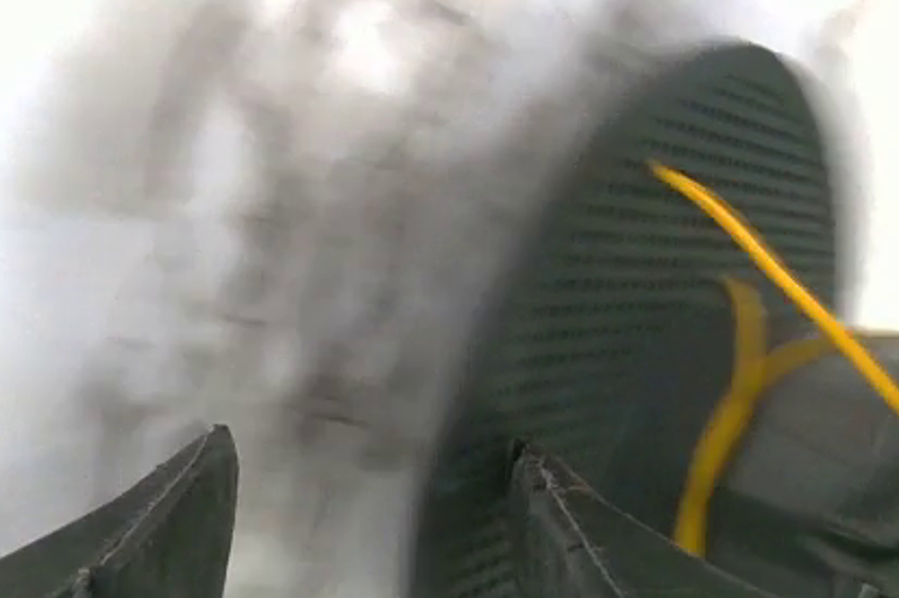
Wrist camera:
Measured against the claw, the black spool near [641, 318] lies right.
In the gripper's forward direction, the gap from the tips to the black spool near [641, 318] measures 5.9cm.
